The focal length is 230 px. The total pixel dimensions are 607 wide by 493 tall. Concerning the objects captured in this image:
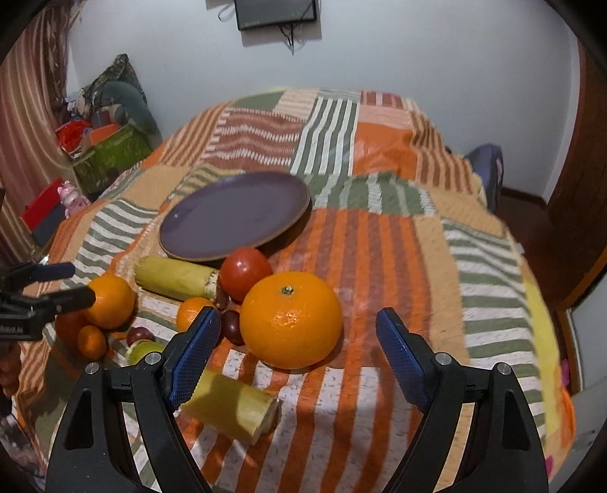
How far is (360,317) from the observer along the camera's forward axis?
0.169 meters

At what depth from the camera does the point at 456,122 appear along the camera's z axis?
0.967 meters

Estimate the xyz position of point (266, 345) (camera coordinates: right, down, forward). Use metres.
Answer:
(-0.018, 0.056, 0.130)

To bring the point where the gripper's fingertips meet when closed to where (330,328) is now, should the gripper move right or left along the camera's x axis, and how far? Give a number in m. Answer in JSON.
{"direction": "right", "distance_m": 0.019}

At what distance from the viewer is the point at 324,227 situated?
244 mm

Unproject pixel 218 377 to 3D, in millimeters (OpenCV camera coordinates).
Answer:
(-46, 75, 120)

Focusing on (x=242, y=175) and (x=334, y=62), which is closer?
(x=242, y=175)

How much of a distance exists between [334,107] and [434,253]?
1.400 ft

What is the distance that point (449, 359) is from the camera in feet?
0.212

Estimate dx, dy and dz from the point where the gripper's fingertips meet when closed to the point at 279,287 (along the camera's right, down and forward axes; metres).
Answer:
(-0.012, -0.014, 0.014)

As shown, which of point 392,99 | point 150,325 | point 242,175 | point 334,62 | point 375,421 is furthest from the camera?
point 334,62

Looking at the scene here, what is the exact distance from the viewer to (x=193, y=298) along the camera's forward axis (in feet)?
0.545

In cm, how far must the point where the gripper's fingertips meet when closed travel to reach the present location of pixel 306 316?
0.5

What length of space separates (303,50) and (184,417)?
136.5 centimetres

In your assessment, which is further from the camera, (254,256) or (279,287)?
(254,256)

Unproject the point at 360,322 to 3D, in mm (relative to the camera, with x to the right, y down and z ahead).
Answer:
(48, 53, 167)

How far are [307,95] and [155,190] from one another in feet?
1.383

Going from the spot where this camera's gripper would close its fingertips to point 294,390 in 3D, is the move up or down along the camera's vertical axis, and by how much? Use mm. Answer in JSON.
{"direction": "down", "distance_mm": 49}

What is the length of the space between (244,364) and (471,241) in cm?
25.9

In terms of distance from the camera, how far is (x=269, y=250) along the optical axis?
0.764 ft

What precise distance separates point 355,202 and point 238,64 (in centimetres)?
123.7

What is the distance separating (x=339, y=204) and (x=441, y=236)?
124mm

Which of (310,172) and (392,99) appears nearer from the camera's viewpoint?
(310,172)

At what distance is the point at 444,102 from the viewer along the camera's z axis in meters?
0.909

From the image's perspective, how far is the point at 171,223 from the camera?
0.274 metres

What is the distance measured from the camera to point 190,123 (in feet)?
1.528

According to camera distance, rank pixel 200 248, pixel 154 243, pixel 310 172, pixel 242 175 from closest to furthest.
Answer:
pixel 200 248
pixel 154 243
pixel 242 175
pixel 310 172
